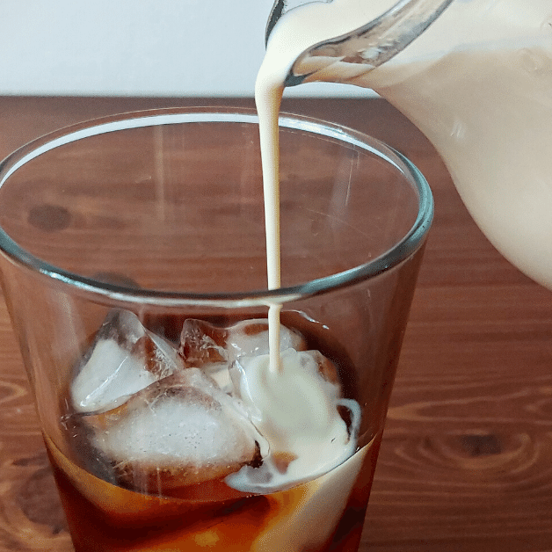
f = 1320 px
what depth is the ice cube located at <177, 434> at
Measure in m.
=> Estimated at 0.26 m.
